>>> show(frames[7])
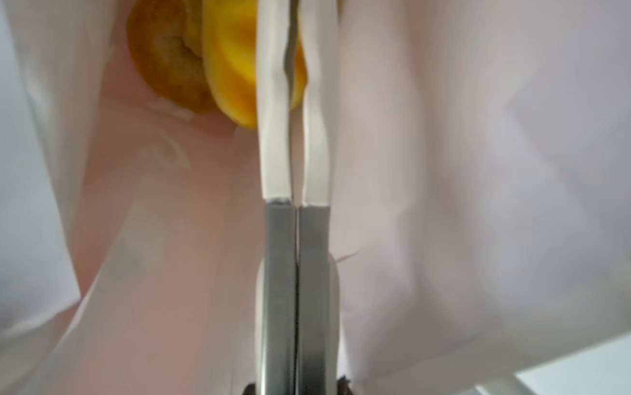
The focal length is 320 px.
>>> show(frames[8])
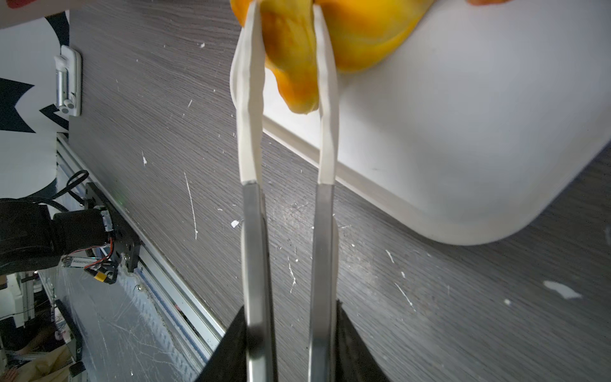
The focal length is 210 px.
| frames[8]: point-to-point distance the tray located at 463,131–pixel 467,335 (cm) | 11.4 |
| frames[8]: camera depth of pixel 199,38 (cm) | 22.6 |
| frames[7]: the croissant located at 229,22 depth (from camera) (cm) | 13.1 |
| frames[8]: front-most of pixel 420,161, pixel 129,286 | pixel 420,161 |
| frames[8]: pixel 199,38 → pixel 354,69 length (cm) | 18.4 |
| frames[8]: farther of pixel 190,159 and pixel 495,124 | pixel 190,159 |
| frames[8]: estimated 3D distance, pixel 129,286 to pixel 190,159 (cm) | 27.0 |
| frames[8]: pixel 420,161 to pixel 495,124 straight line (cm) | 3.8 |
